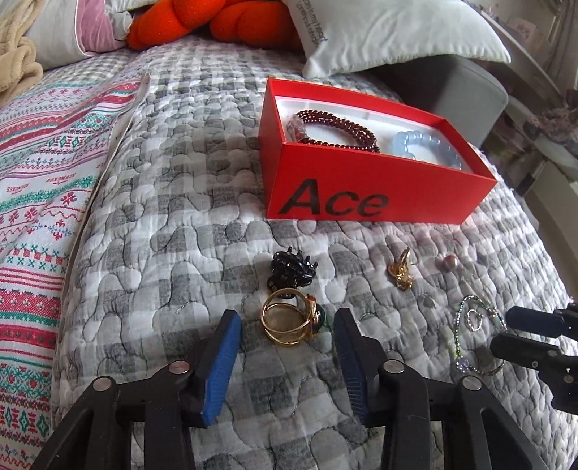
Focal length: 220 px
Find the depth of the point at (x=349, y=335). Report lengths in centimetres. Leave out the unit.
9.4
Tell me the distance between the camera and the point at (x=228, y=249). Report lengths in centimetres. Leave out the unit.
14.8
Are the camera and the point at (x=371, y=267) less than 30 centimetres apart?
yes
Where along the depth axis is the point at (x=381, y=181), counting from the camera, in centimetres? Leave out the unit.
15.5
